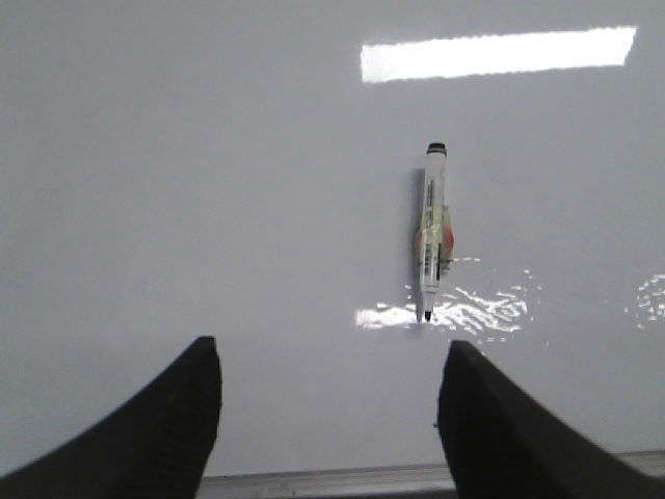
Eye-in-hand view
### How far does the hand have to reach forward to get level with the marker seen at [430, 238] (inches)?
10.0 inches

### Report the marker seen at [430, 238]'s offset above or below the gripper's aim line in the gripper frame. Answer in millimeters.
down by 68 millimeters

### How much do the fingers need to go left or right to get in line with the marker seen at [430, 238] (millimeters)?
right by 76 millimeters

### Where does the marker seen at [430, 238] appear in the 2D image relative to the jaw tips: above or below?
above

